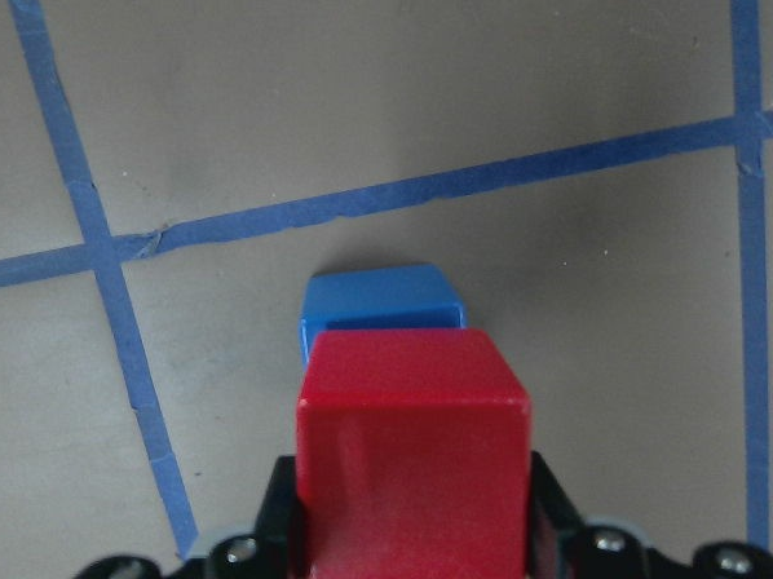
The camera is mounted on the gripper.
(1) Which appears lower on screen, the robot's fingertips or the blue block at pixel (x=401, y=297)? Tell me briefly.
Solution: In the frame, the robot's fingertips appear lower than the blue block at pixel (x=401, y=297).
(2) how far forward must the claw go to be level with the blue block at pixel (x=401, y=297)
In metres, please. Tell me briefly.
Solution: Roughly 0.032 m ahead of the tips.
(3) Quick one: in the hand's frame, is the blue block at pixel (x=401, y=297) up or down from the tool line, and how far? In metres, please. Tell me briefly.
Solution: Move 0.047 m up.
